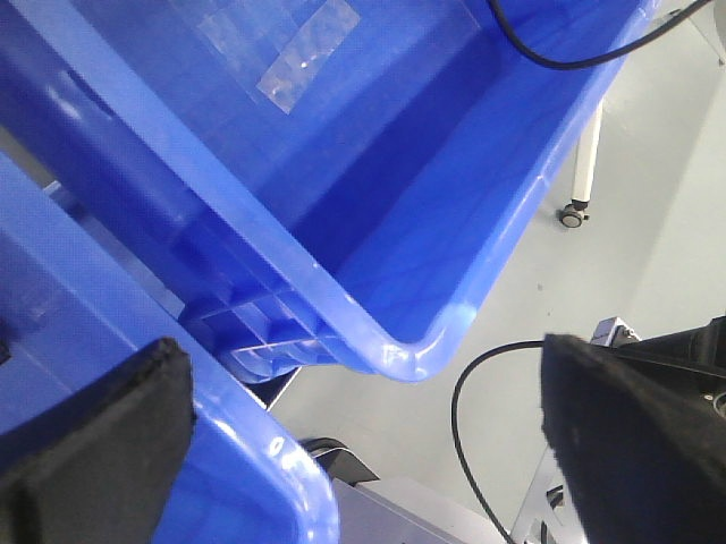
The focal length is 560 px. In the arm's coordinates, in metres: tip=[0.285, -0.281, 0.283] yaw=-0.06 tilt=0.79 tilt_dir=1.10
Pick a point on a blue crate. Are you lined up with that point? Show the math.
Blue crate: pixel (326, 170)
Going straight down, the gripper lands at: (264, 424)
Offset right in the picture ≈ 0.075 m
Offset up in the picture ≈ 0.192 m
Picture right, in the arm's axes = (cos(yaw), sin(yaw)) = (cos(-0.06), sin(-0.06)) = (0.998, -0.060)
Picture up, in the arm's axes = (-sin(yaw), cos(yaw)) = (0.060, 0.998)
Move = offset right * picture right + offset up * picture up = 0.075 * (0.998, -0.060) + 0.192 * (0.060, 0.998) = (0.086, 0.187) m
Target = tip + move = (0.285, -0.281) + (0.086, 0.187) = (0.371, -0.094) m
Distance to move = sqrt(0.086^2 + 0.187^2) = 0.206 m
Lined up (within 0.02 m)? 0.206 >= 0.02, so no
